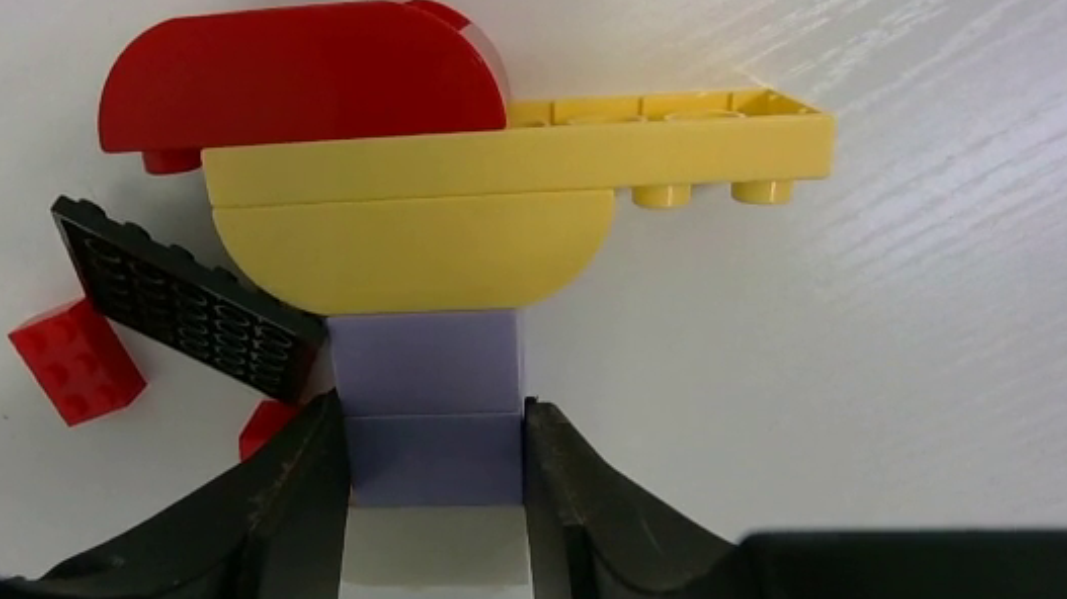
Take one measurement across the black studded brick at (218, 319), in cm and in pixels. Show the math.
True size ≈ 5.2 cm
Edges: (66, 243), (310, 365)
Apparent size = √((310 - 66)² + (365 - 243)²) = 273 px
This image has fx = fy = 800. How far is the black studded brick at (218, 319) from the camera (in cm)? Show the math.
Depth = focal length · true size / apparent size = 800 · 5.2 / 273 = 15.2 cm
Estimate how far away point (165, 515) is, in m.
0.09
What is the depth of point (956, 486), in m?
0.17
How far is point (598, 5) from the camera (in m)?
0.14
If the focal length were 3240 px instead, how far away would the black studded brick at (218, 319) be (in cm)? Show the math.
Depth = focal length · true size / apparent size = 3240 · 5.2 / 273 = 61.7 cm
